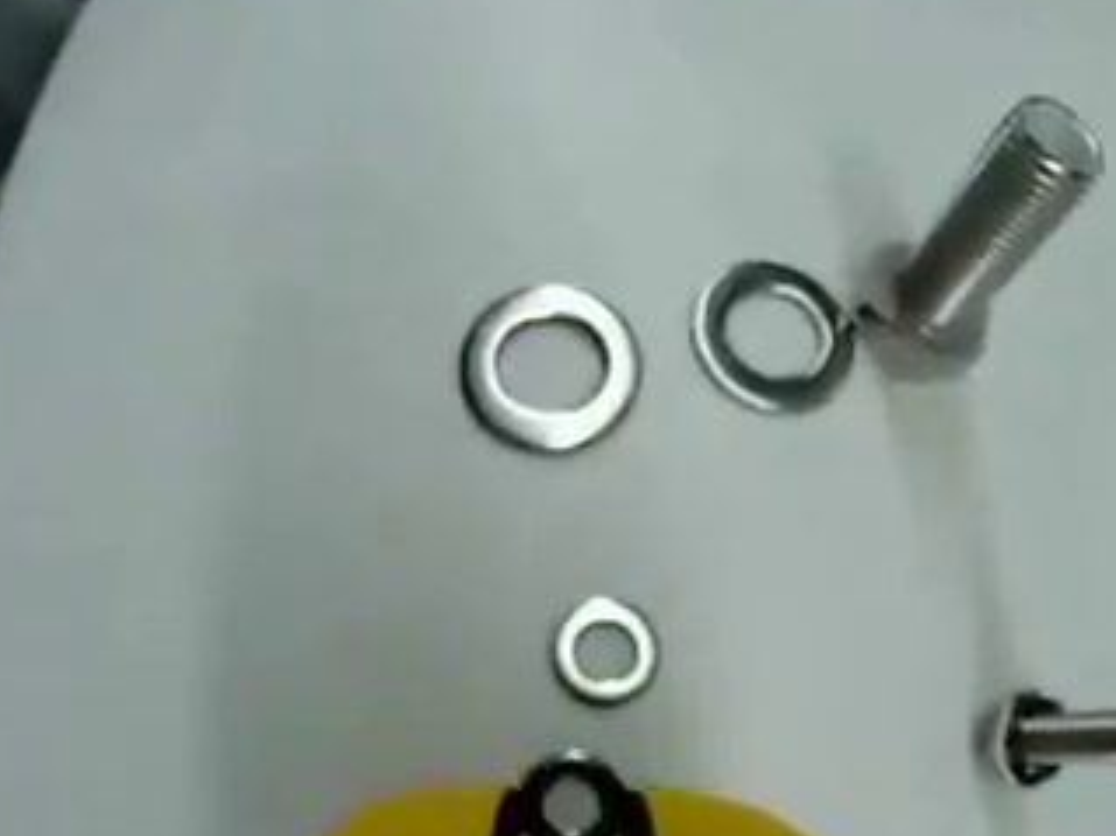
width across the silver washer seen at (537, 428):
36 mm
